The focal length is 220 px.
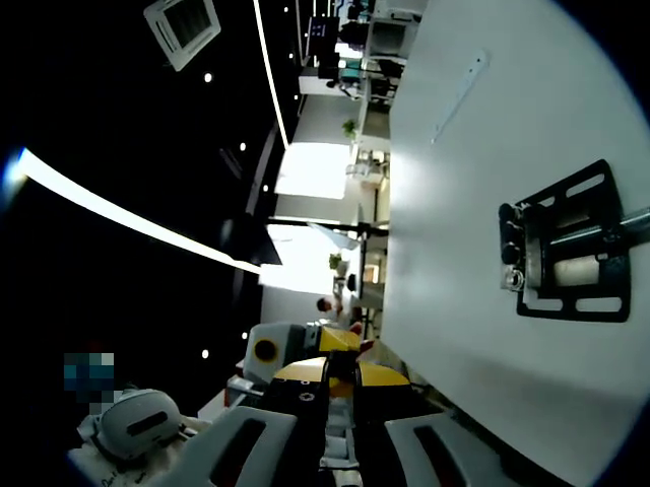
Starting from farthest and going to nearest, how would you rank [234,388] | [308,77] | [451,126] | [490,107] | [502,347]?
[308,77] → [234,388] → [451,126] → [490,107] → [502,347]

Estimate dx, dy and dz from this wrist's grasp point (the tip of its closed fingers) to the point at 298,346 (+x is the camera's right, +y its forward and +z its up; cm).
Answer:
(-4.6, 10.4, -3.9)

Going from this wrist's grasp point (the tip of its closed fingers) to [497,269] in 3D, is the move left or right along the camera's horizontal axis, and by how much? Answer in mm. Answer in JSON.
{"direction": "right", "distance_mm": 221}

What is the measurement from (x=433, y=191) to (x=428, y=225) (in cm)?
8.9

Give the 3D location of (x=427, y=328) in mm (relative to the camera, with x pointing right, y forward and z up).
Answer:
(206, 436, -157)

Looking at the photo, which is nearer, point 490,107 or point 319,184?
point 490,107

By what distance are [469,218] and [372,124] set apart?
13.336ft

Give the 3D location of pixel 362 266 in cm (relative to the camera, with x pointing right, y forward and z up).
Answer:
(11.7, 93.4, -3.6)

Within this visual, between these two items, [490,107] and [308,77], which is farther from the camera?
[308,77]

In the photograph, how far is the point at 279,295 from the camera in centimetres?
456.4

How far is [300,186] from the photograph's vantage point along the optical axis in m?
4.93

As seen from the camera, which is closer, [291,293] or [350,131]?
[350,131]

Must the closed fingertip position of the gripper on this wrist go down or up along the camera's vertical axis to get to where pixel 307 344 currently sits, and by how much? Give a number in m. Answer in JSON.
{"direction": "down", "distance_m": 0.036}

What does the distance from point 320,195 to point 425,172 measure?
179.91 inches

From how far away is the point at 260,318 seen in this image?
4.53m

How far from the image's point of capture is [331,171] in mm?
4894

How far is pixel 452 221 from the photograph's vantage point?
15.04 inches

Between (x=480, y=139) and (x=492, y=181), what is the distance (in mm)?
88

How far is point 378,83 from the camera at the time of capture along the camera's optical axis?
2.87 m

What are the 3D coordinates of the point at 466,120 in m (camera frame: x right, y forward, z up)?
(0.258, 0.301, 0.271)

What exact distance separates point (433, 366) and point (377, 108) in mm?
4557

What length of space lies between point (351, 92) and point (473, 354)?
456.3 centimetres

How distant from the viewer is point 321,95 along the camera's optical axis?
486.5 centimetres

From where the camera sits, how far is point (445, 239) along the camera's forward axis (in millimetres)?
406

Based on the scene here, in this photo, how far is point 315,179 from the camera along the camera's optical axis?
4.92m

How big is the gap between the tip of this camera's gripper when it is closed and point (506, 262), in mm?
193

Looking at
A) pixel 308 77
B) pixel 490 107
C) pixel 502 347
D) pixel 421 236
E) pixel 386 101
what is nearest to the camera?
pixel 502 347
